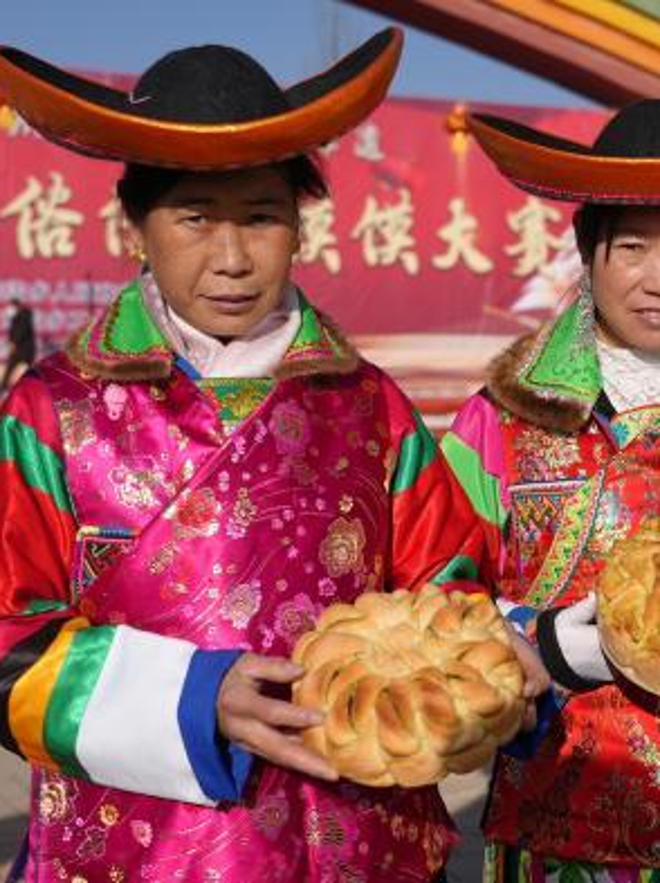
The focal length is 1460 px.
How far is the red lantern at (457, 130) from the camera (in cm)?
997.7
